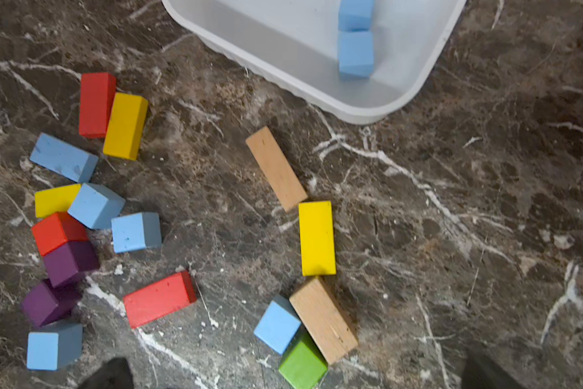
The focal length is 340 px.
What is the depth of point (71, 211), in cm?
31.0
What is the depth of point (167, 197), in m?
0.334
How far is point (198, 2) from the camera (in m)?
0.330
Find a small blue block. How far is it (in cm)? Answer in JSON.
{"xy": [56, 155], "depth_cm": 33.5}
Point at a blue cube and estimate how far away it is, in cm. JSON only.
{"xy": [279, 324], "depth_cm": 27.9}
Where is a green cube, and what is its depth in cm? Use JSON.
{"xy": [302, 368], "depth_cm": 27.3}
